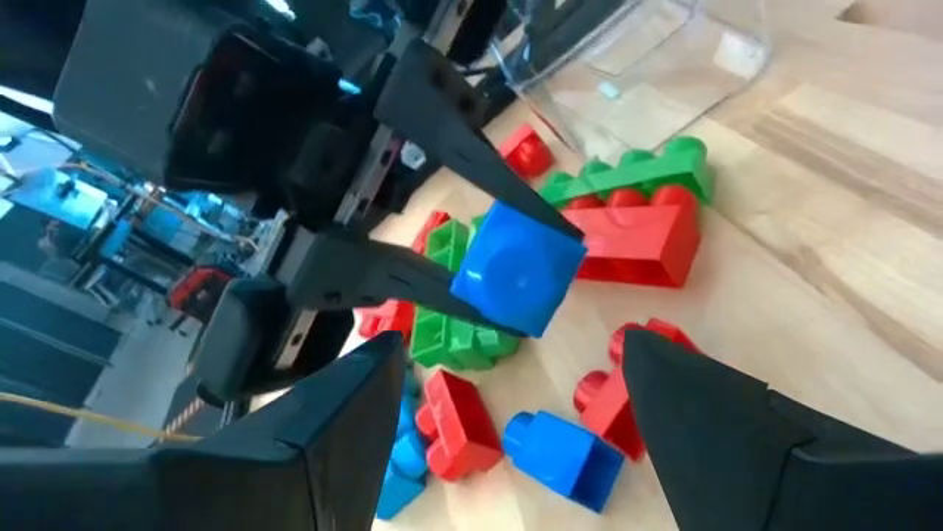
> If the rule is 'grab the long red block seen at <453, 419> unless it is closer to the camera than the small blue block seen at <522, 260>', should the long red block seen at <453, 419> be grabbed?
yes
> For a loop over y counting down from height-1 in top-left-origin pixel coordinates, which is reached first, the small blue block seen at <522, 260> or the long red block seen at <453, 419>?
the long red block
